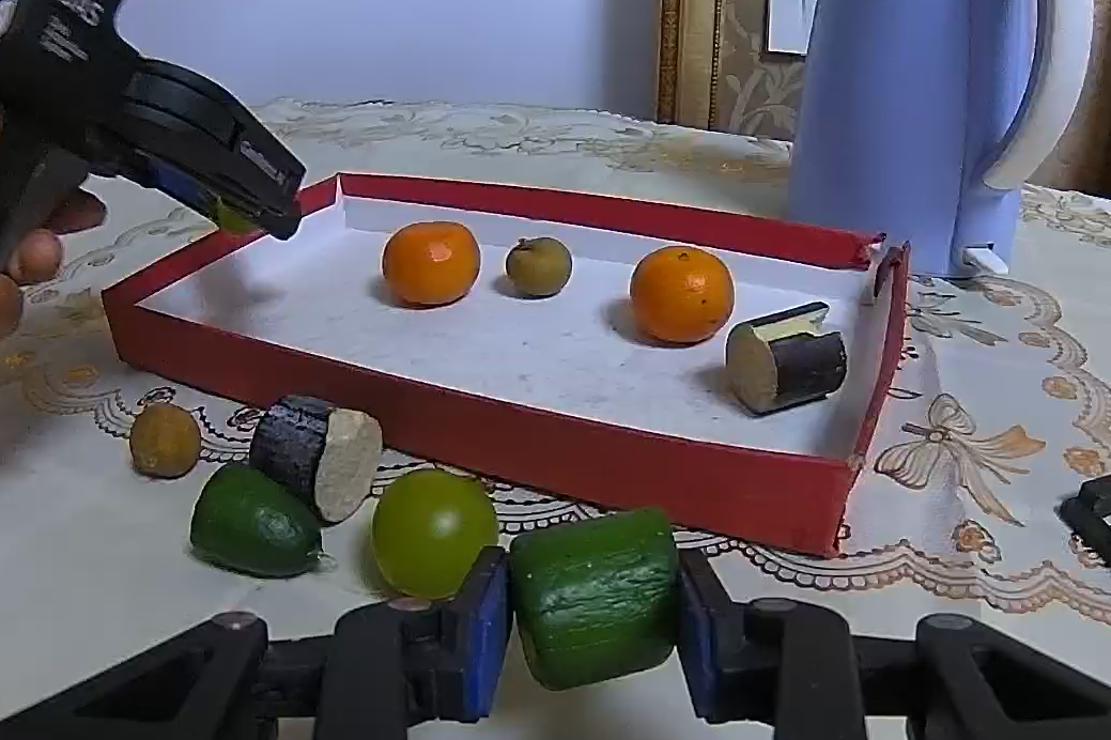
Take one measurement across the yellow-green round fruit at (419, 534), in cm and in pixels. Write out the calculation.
Real size ≈ 3.5 cm
Edge pixels: (369, 534), (499, 534)
Size in pixels = 499 − 369 = 130 px
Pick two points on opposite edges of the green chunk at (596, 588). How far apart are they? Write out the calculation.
Real size ≈ 2.9 cm
Edge pixels: (584, 519), (613, 679)
Size in pixels = √((613 − 584)² + (679 − 519)²) = 163 px
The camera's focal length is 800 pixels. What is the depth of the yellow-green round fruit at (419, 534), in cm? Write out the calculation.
Depth = focal length × real size ÷ size in pixels = 800 × 3.5 ÷ 130 = 21.5 cm
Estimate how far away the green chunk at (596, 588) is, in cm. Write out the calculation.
Depth = focal length × real size ÷ size in pixels = 800 × 2.9 ÷ 163 = 14.2 cm
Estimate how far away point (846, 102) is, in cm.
41.6
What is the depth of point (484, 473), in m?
0.260
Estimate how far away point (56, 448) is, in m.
0.267
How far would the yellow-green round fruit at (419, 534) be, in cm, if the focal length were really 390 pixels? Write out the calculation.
Depth = focal length × real size ÷ size in pixels = 390 × 3.5 ÷ 130 = 10.5 cm
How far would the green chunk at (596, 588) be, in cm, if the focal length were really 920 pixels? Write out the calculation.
Depth = focal length × real size ÷ size in pixels = 920 × 2.9 ÷ 163 = 16.4 cm
